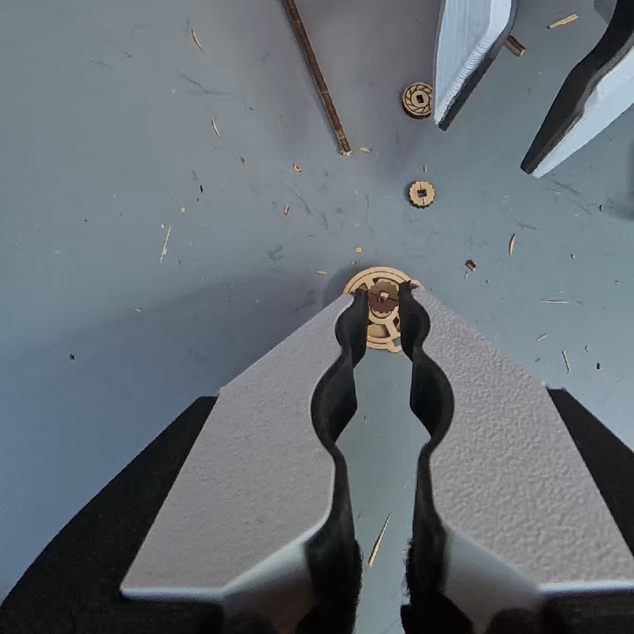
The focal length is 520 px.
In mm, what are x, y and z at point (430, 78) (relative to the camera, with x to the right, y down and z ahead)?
(45, -90, 198)

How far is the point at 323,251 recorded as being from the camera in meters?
0.19

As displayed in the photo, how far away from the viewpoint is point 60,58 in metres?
0.21

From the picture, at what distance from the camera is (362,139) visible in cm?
19.7

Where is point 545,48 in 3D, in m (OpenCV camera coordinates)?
(0.090, -0.104, 0.196)

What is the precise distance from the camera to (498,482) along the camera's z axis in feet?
0.24

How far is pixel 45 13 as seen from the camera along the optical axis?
211 millimetres

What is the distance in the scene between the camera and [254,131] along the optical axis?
0.20m

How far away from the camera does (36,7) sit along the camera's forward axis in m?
0.21

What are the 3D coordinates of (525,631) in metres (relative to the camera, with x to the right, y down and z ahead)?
(0.024, 0.035, 0.054)

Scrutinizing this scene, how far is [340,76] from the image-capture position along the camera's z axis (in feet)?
0.66

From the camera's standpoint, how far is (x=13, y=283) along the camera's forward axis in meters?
0.20
